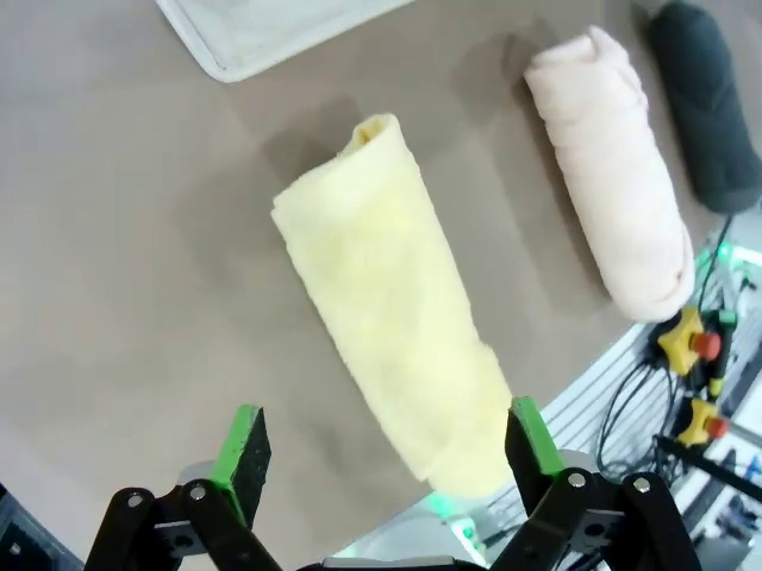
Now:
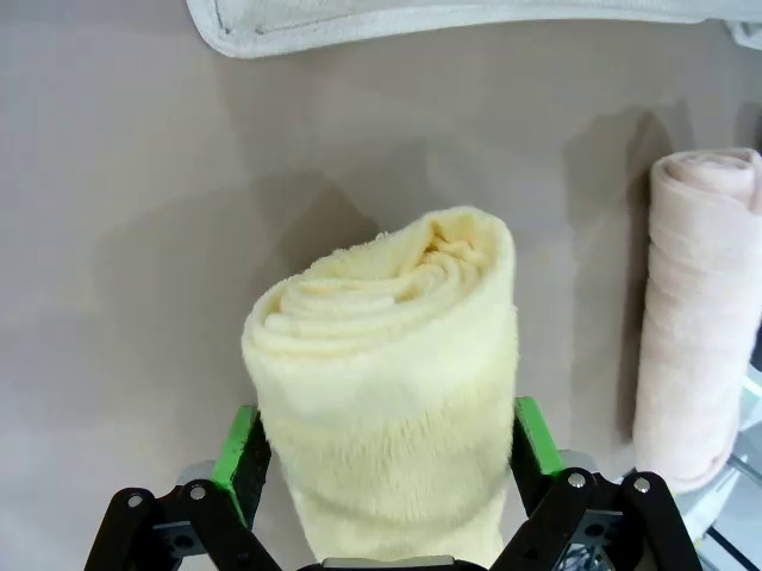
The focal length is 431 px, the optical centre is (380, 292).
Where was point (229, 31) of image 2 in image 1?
[225, 68]
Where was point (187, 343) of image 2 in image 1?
[242, 250]
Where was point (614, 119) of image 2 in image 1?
[482, 48]
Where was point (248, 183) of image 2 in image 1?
[258, 146]
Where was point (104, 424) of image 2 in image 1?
[195, 324]
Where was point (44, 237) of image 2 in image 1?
[142, 206]
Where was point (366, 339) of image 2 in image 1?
[328, 175]
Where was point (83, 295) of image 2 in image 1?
[172, 236]
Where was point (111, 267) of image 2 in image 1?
[187, 213]
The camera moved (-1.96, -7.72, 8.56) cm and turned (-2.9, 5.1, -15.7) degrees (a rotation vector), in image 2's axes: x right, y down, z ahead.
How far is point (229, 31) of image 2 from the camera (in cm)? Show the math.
Same point in image 1: (225, 68)
Lens distortion: too large to triangulate
Depth ≈ 11.1 cm
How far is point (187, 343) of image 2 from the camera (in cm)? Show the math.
Same point in image 1: (242, 250)
Lens distortion: too large to triangulate
Depth ≈ 14.3 cm
